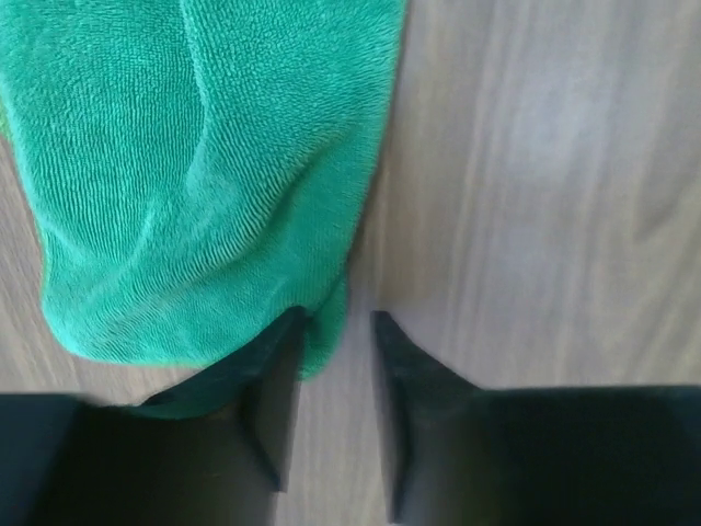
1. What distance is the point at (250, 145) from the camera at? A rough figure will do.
The distance from the camera to the point at (250, 145) is 12 cm.
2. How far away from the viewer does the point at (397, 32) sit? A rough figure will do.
Relative to the camera, the point at (397, 32) sits at a depth of 11 cm.
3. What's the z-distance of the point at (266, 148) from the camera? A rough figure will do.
The z-distance from the camera to the point at (266, 148) is 12 cm.
